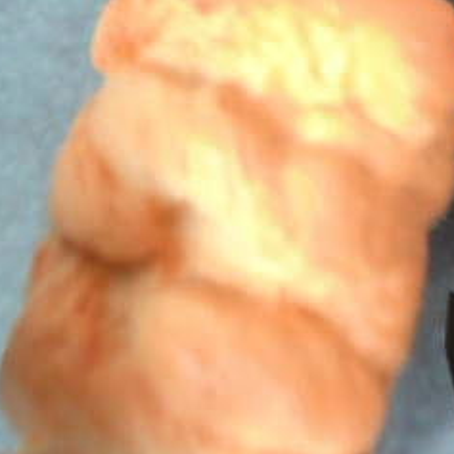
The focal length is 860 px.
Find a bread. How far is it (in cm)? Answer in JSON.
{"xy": [246, 234], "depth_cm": 11.1}
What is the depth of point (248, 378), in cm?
10.9
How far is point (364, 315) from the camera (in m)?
0.112
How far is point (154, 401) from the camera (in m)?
0.110
